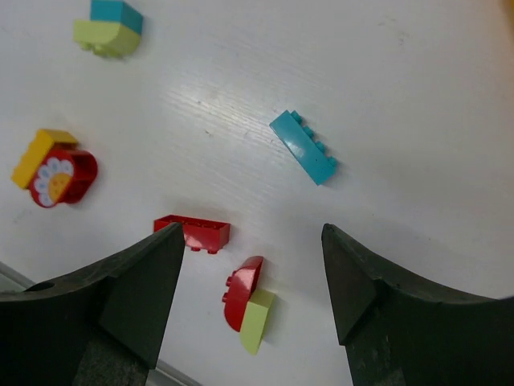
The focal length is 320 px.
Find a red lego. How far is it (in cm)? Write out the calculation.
Location: (242, 283)
Opposite edges: (227, 321), (251, 256)
Size in the image = sqrt((251 - 227)^2 + (321 - 256)^2) = 69 px
True size: about 6.0 cm
Distance from the camera = focal length * true size / size in the image = 320 * 6.0 / 69 = 27.8 cm
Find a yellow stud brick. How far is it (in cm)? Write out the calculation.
Location: (46, 138)
Opposite edges: (11, 177), (65, 131)
Size in the image = sqrt((65 - 11)^2 + (177 - 131)^2) = 71 px
True size: about 6.8 cm
Distance from the camera = focal length * true size / size in the image = 320 * 6.8 / 71 = 30.6 cm
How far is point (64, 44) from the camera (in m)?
0.318
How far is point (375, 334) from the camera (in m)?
0.077
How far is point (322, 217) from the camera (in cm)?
28.4
